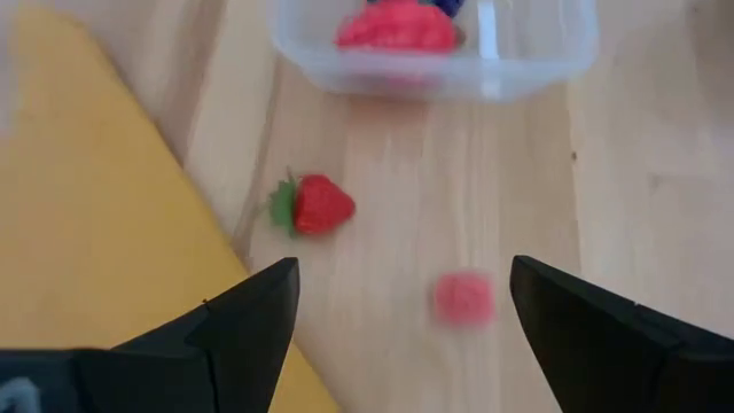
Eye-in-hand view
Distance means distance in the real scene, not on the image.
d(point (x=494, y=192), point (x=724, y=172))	0.15 metres.
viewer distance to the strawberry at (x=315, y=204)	0.19 metres.
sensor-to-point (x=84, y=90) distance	0.21 metres.
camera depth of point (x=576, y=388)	0.08 metres.
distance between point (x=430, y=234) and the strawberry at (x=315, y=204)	0.07 metres.
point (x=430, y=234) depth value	0.21 metres.
